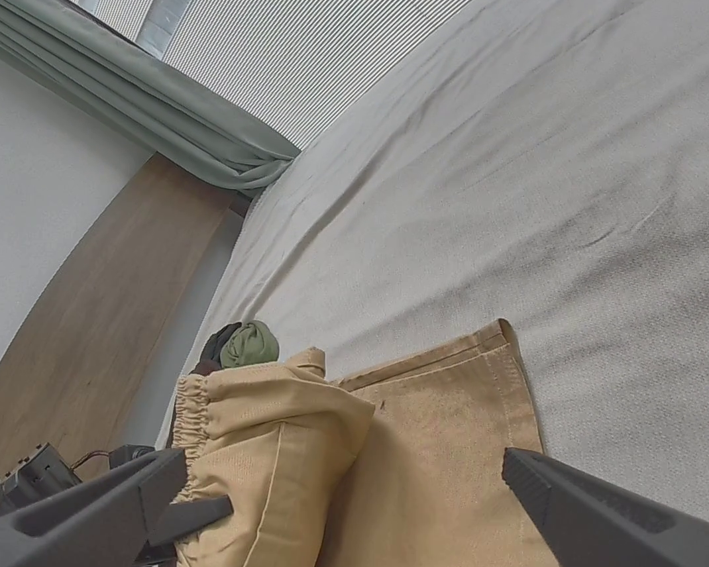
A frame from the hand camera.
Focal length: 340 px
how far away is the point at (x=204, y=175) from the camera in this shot 1271 mm
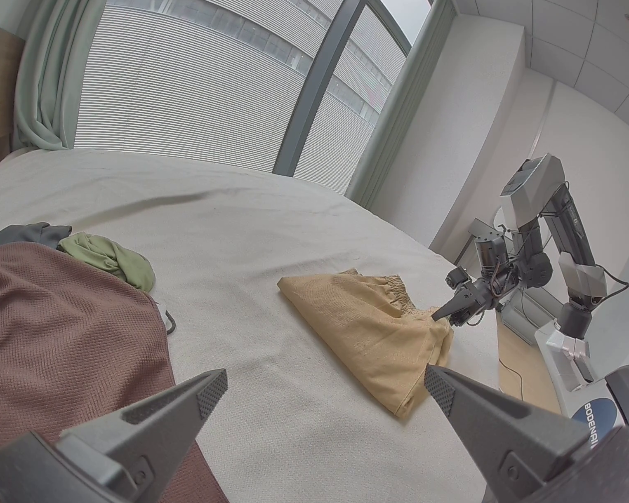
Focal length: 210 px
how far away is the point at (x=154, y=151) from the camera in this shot 930 mm
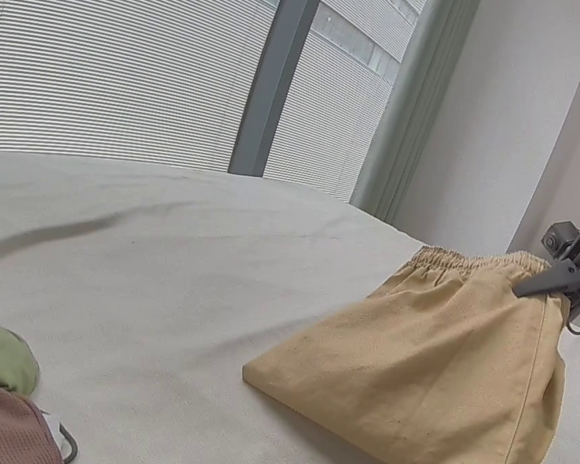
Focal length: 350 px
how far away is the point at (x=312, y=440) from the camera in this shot 270 mm
